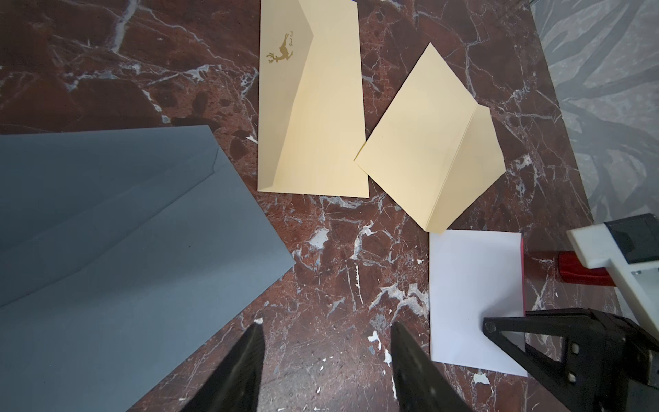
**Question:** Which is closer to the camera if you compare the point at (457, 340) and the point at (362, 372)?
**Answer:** point at (362, 372)

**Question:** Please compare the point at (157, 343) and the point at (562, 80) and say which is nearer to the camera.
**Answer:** point at (157, 343)

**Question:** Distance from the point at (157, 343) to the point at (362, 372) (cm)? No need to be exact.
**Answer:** 16

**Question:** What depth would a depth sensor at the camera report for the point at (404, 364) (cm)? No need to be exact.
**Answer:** 8

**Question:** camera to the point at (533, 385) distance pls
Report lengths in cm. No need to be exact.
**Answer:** 29

